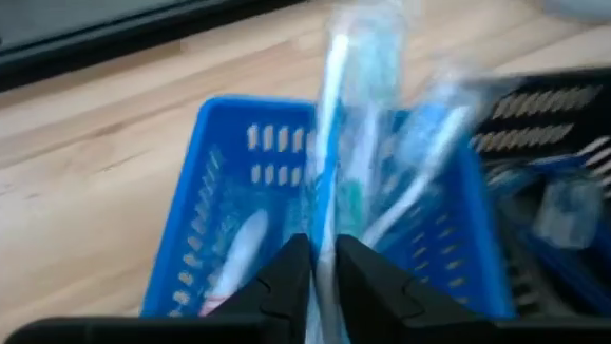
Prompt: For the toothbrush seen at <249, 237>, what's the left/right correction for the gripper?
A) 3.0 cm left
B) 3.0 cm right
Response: A

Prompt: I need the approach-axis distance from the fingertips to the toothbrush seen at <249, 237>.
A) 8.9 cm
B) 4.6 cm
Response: B

